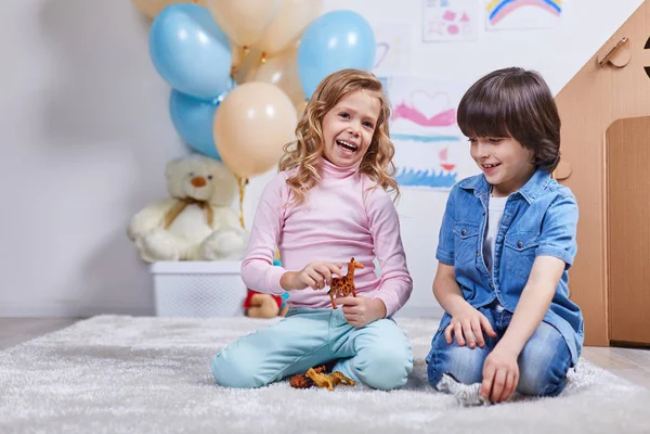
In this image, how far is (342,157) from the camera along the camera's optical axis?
1.28 m

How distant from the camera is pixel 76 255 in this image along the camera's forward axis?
2.54 meters

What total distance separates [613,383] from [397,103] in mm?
1509

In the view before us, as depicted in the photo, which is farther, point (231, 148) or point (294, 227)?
point (231, 148)

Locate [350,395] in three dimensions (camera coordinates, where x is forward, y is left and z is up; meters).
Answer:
(1.04, -0.04, -0.26)

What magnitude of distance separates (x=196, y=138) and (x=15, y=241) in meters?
0.80

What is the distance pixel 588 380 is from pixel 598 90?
0.81m

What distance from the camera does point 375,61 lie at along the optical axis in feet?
8.12

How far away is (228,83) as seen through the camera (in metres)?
2.16

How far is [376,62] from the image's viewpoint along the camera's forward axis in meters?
2.47

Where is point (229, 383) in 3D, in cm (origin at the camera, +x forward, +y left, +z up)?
(112, 15, -26)

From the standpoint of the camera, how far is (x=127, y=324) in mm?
2045

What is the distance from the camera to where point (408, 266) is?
2.44 metres

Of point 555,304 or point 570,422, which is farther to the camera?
point 555,304

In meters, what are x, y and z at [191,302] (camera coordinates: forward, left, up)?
(2.27, 0.42, -0.27)

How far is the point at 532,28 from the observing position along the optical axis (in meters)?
2.42

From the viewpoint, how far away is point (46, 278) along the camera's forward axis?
2.54 m

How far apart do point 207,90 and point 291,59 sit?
0.96ft

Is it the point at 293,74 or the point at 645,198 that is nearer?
the point at 645,198

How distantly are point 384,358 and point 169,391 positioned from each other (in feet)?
1.06

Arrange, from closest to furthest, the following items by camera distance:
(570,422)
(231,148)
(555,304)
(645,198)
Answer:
(570,422), (555,304), (645,198), (231,148)

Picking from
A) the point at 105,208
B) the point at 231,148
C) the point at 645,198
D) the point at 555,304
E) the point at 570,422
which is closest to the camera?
the point at 570,422

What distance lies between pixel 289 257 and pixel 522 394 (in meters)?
0.45
